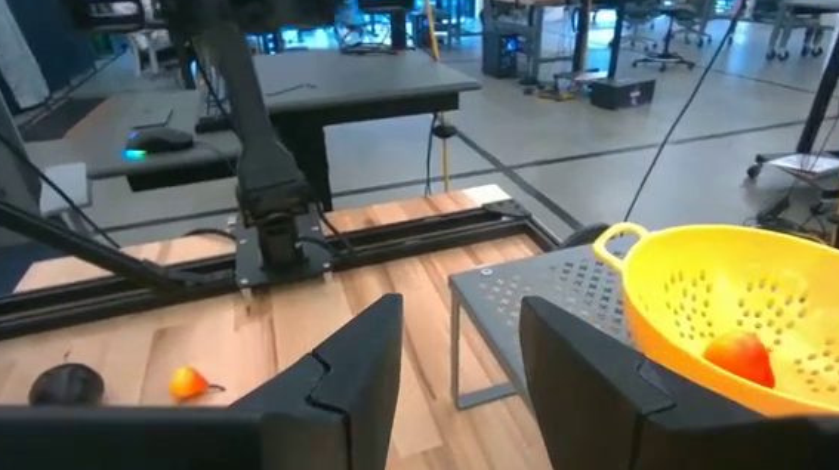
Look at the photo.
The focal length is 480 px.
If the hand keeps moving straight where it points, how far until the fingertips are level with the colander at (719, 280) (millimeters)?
The remaining forward travel before the fingers are even with the colander at (719, 280) is 191 millimeters.
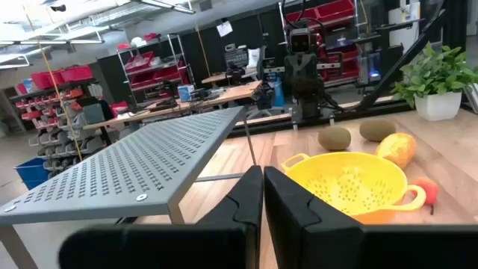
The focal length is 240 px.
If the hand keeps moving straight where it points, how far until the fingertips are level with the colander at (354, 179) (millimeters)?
The remaining forward travel before the fingers are even with the colander at (354, 179) is 202 millimeters.
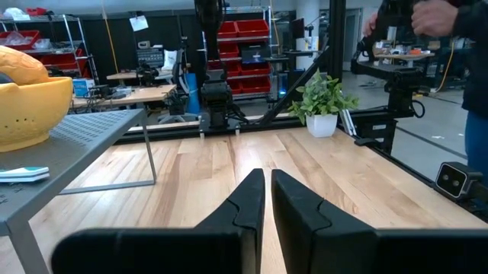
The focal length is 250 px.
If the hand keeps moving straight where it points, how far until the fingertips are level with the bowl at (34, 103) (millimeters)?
The remaining forward travel before the fingers are even with the bowl at (34, 103) is 159 millimeters.
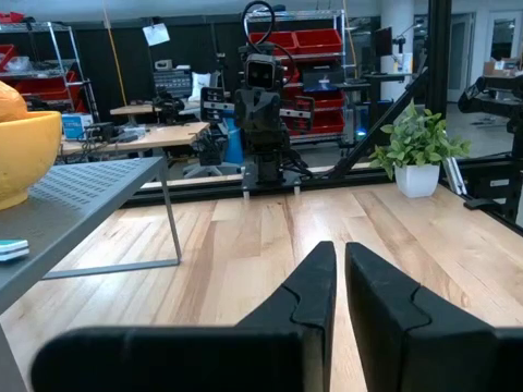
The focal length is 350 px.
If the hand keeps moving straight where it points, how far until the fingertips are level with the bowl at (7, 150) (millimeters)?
The remaining forward travel before the fingers are even with the bowl at (7, 150) is 158 millimeters.
